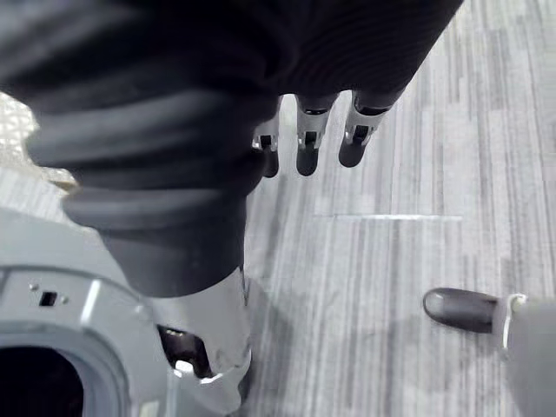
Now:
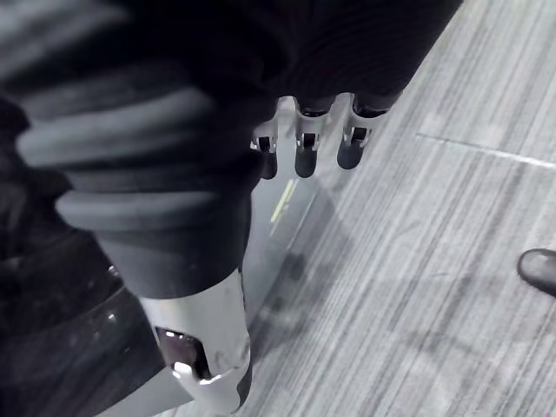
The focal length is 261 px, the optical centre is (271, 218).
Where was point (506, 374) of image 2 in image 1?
[452, 415]
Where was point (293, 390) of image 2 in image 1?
out of view
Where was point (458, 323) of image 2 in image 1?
[399, 380]
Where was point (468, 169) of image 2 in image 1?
[359, 235]
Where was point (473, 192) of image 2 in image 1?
[369, 253]
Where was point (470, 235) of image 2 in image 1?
[380, 292]
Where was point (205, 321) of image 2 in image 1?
on the gripper
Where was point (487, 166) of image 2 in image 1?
[372, 229]
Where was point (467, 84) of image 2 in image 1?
[336, 167]
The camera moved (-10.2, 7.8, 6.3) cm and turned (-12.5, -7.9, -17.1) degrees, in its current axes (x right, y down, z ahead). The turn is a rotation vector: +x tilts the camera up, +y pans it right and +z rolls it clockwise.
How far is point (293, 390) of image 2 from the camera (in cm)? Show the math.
In image 1: out of view, so can't triangulate
Depth by eye ≈ 54.7 cm
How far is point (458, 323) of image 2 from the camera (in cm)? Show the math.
In image 1: (399, 380)
Lens distortion: small
Corrected for the turn = (399, 380) rotated by (12.5, 7.9, 17.1) degrees = (384, 350)
Parallax in x = 384 - 458 = -74 px
Pixels from centre = 384 - 271 = 113 px
Depth = (focal length × move right - pixels from centre × move ahead) / parallax = (261 × (-10.2) - 113 × 6.3) / (-74) = (-2662.2 - 711.9) / (-74) = -3374.1 / (-74) = 45.6 cm
